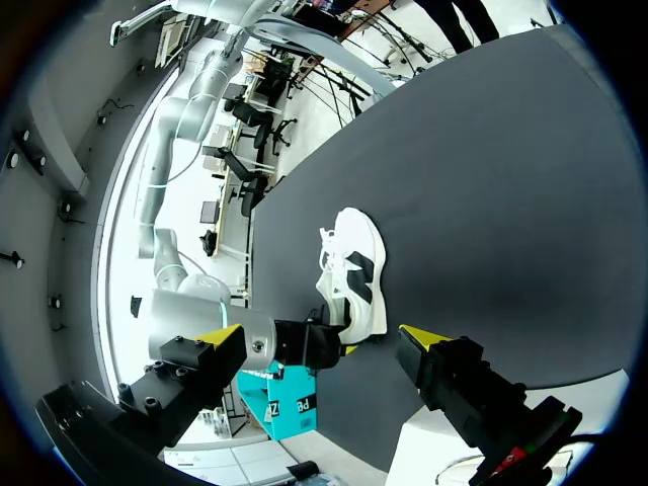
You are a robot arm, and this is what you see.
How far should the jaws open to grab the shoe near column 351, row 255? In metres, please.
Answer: I'd estimate 0.120m.
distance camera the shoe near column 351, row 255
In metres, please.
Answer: Maybe 0.436m.
